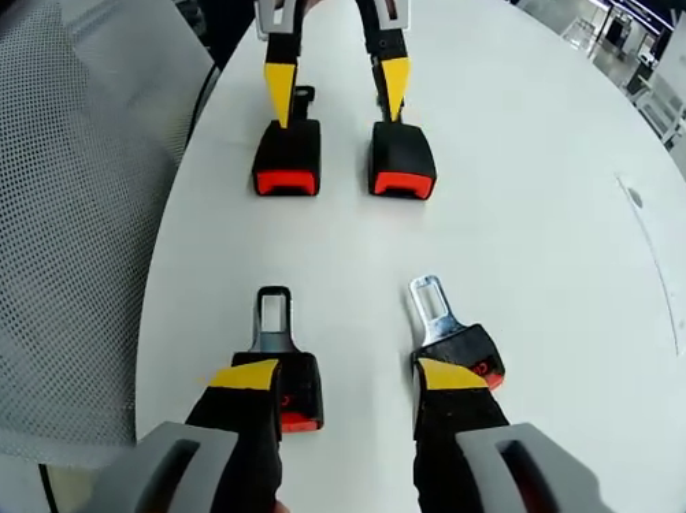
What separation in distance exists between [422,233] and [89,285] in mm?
258

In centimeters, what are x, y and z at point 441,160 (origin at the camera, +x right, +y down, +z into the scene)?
(9.8, -9.4, 26.5)

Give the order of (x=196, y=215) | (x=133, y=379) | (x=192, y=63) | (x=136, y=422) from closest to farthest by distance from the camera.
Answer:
(x=136, y=422)
(x=133, y=379)
(x=196, y=215)
(x=192, y=63)

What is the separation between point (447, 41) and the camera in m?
0.409

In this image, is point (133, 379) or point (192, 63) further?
point (192, 63)

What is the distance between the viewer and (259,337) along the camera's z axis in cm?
17.0

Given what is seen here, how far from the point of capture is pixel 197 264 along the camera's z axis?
0.640ft

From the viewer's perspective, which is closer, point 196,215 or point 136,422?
point 136,422

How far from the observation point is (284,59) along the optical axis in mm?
159

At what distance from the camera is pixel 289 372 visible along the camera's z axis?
0.148m

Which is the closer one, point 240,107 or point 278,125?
point 278,125

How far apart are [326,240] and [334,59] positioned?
0.295 meters

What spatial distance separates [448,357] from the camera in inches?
6.25

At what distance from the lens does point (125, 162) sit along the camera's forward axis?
187mm

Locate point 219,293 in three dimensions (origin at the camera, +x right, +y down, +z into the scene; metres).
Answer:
(-0.085, 0.026, 0.187)

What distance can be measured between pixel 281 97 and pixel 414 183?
4.64 inches

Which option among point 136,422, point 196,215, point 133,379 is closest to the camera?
point 136,422

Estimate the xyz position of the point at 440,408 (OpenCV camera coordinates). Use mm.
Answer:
(29, 46, 76)

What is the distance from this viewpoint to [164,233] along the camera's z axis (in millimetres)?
203

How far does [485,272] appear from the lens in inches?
8.39

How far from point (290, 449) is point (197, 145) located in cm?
27.4

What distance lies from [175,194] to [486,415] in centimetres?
26.2

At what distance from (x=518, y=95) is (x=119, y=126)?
527mm
